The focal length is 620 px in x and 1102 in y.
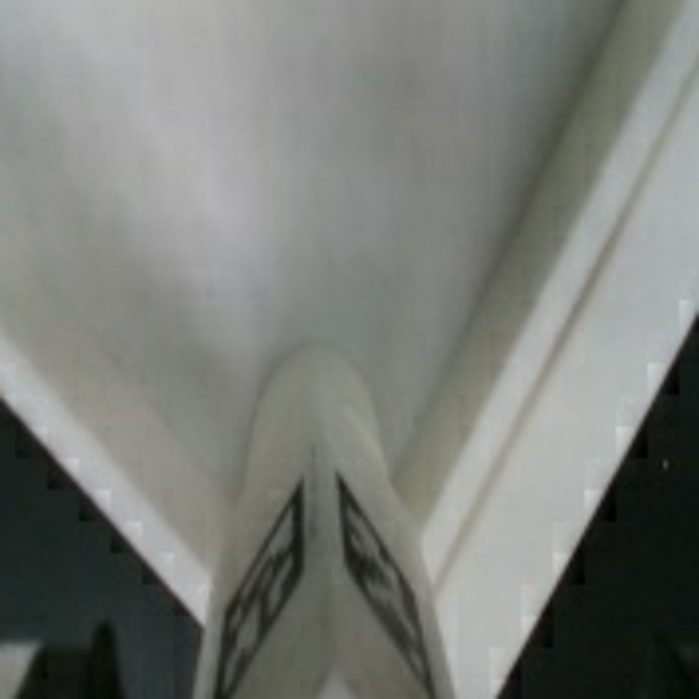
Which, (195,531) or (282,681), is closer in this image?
(282,681)

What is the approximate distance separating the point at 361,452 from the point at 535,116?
65 millimetres

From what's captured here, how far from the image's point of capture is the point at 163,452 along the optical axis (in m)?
0.151

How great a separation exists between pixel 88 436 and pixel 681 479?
5.97 inches

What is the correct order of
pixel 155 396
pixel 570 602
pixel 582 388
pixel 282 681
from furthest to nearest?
pixel 570 602 → pixel 155 396 → pixel 582 388 → pixel 282 681

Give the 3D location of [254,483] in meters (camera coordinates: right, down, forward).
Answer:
(-0.020, 0.016, 0.130)

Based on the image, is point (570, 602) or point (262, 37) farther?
point (570, 602)

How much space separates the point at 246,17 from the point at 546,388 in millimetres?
82

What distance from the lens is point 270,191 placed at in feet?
0.492

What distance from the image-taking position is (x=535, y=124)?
0.152 meters

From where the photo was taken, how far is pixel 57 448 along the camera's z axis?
129 millimetres

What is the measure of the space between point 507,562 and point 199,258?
0.271ft

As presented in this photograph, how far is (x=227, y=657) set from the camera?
3.82 inches

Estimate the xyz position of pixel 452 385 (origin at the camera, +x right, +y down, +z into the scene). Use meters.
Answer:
(0.025, 0.005, 0.154)

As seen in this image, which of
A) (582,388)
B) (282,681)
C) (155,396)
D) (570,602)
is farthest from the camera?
(570,602)

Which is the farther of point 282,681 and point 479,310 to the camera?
point 479,310

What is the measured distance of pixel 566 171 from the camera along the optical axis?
0.143 meters

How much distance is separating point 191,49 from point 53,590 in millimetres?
87

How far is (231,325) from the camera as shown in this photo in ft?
0.505

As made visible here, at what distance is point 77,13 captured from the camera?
5.53 inches

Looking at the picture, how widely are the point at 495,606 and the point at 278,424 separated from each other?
0.054 meters

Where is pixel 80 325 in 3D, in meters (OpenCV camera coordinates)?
(-0.065, -0.003, 0.151)

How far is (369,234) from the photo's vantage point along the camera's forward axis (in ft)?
0.504
